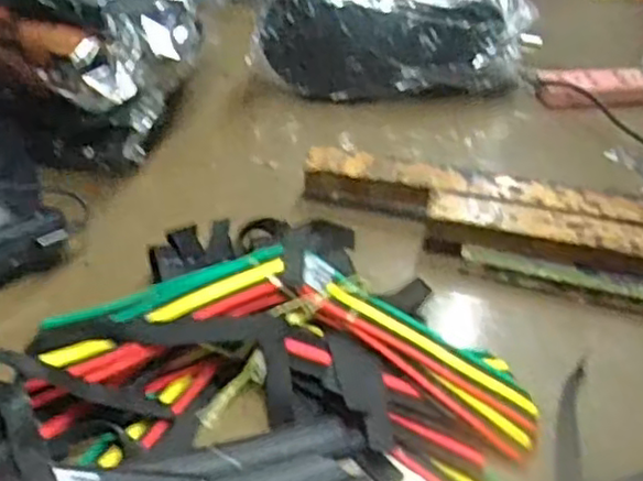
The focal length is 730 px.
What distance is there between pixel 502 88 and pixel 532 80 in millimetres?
40

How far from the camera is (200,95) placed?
82.4 centimetres

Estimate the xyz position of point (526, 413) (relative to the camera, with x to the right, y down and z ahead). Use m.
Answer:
(0.134, 0.113, 0.489)

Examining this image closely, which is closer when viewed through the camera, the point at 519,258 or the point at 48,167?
the point at 519,258

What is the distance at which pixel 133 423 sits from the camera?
47.5 cm

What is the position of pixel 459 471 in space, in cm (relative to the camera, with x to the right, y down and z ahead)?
(8.6, 14.4, 46.8)

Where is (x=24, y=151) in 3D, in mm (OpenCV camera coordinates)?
(-273, -82, 665)

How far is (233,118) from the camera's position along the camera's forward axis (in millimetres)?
825

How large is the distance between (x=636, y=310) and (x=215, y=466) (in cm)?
34.2

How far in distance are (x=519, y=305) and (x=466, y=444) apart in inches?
5.80

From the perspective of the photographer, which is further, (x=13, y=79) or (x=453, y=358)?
(x=13, y=79)

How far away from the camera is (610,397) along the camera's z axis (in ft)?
1.721

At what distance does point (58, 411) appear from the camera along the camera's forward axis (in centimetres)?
45.9

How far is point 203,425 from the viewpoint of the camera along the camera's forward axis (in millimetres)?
482

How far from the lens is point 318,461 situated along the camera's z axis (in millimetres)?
459

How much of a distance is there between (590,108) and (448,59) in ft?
0.540

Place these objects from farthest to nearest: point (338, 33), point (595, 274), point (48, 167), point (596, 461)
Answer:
point (338, 33) > point (48, 167) > point (595, 274) > point (596, 461)

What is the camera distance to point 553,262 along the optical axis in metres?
0.588

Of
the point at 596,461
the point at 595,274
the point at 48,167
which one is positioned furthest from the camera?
the point at 48,167

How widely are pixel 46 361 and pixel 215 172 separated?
41.1 centimetres

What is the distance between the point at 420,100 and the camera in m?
0.847

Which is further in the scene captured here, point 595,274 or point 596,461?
point 595,274

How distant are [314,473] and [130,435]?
0.119 meters
